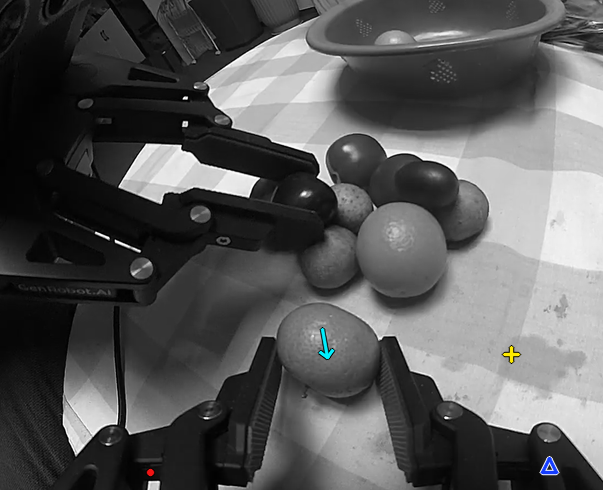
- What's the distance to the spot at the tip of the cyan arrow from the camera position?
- About 0.10 metres from the camera.
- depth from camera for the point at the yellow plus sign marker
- 0.10 metres.
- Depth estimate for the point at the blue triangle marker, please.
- Roughly 0.05 metres.
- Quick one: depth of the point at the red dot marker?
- Looks like 0.06 metres.
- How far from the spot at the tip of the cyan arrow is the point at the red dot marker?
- Roughly 0.06 metres in a straight line.
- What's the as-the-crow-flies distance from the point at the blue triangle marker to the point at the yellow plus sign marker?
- About 0.06 metres, straight-line.
